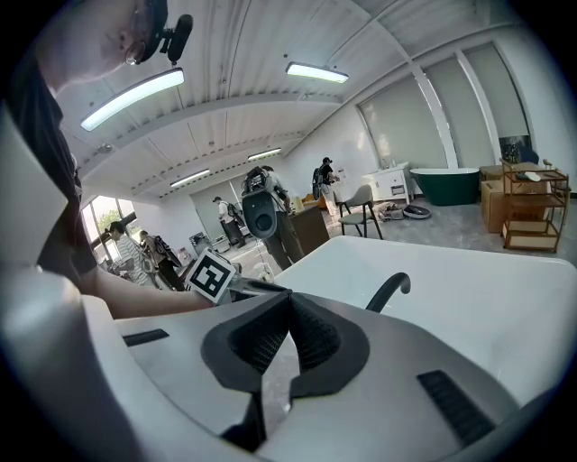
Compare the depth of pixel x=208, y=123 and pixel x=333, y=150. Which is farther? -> Pixel x=333, y=150
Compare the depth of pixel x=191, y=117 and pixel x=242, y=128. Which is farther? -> Pixel x=242, y=128
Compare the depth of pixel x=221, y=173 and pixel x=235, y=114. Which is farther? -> Pixel x=221, y=173
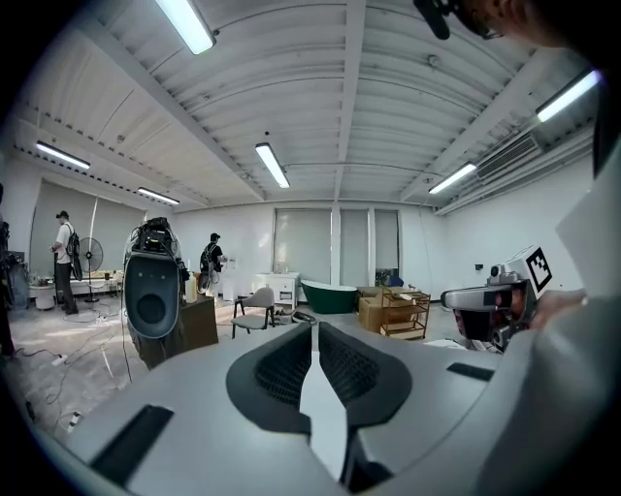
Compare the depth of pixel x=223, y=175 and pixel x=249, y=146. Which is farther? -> Pixel x=223, y=175
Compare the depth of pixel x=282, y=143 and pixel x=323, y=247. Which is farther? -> Pixel x=323, y=247
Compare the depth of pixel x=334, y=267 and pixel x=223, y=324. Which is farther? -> Pixel x=334, y=267
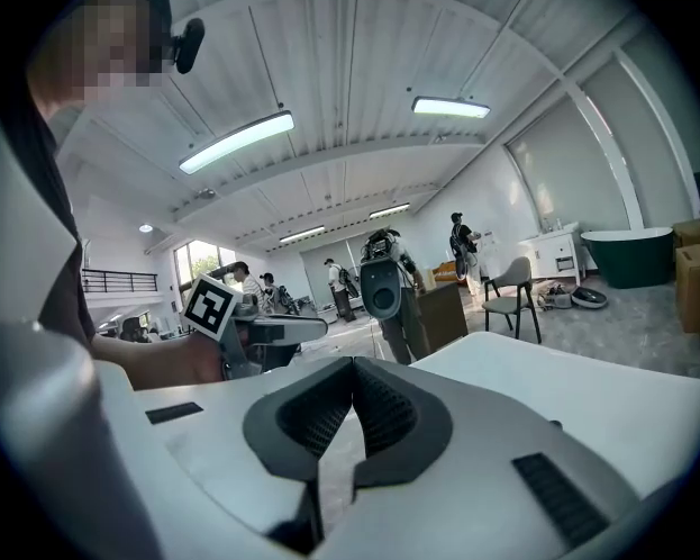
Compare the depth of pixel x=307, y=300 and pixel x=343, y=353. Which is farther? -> Pixel x=307, y=300
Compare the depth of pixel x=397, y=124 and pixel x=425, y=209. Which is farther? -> Pixel x=425, y=209
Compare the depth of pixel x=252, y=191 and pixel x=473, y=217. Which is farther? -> Pixel x=473, y=217
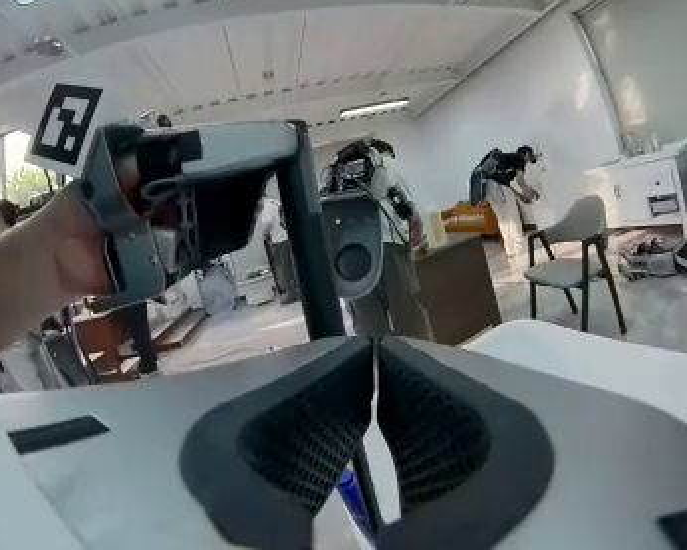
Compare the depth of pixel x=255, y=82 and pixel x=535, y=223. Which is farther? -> Pixel x=535, y=223
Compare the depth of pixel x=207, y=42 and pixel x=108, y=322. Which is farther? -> Pixel x=108, y=322
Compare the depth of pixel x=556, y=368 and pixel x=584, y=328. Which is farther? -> Pixel x=584, y=328
